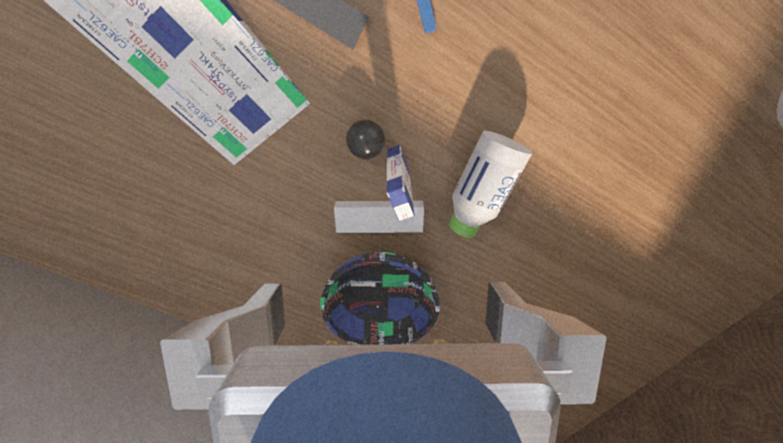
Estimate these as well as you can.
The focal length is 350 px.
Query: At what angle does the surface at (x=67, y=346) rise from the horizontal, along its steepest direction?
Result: ~90 degrees
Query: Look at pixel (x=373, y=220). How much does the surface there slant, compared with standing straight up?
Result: ~90 degrees
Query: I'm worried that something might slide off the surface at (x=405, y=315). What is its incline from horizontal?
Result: ~47 degrees
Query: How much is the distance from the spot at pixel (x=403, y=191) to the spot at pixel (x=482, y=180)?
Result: ~9.9 cm
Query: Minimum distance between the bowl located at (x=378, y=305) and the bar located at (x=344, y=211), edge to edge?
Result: ~2.2 cm
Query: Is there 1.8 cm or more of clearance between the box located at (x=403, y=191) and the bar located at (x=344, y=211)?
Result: Yep
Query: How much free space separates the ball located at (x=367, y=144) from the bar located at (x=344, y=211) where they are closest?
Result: ~5.6 cm
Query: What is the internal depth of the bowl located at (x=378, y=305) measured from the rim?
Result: ~4.3 cm
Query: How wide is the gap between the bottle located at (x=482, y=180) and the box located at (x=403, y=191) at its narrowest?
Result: ~5.0 cm
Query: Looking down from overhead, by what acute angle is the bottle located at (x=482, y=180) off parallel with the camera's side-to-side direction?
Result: ~71 degrees
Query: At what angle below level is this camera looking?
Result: ~60 degrees
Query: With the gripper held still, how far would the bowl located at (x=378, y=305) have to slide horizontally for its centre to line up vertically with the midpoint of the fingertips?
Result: ~17.3 cm
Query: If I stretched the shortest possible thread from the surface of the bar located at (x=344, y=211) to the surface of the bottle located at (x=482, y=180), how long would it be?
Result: ~2.8 cm
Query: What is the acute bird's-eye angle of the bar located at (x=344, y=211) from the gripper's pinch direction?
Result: ~0 degrees
